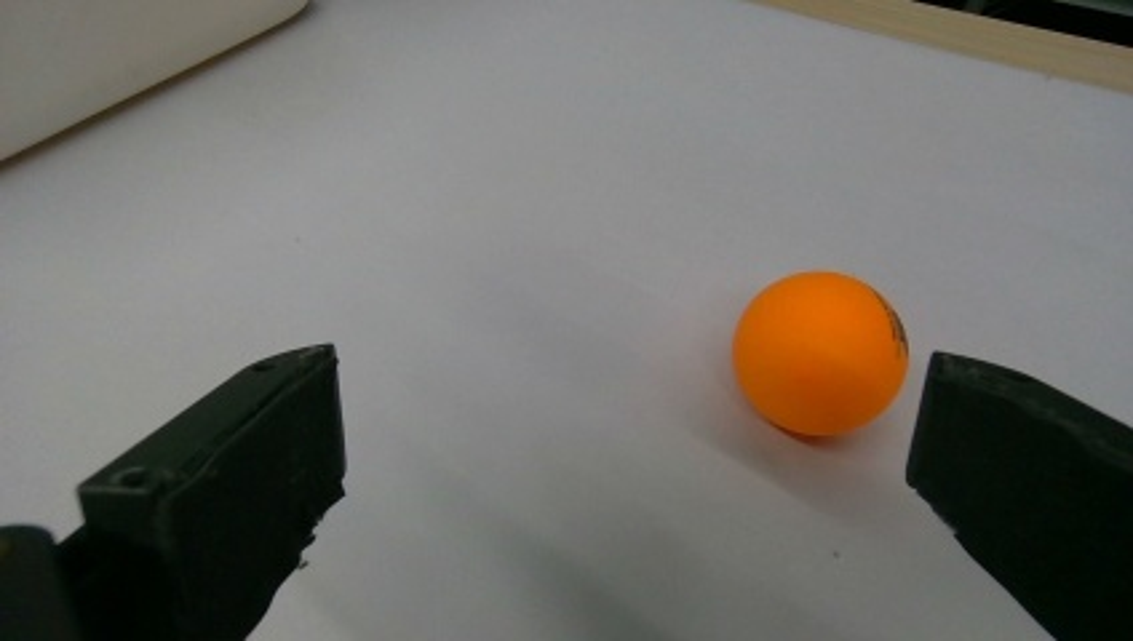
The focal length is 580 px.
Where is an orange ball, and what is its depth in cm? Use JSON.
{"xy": [819, 345], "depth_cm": 13.2}
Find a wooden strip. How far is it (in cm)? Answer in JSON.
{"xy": [1080, 60], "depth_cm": 24.6}
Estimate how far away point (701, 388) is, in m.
0.160
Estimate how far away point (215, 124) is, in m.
0.250
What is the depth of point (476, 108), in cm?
24.7
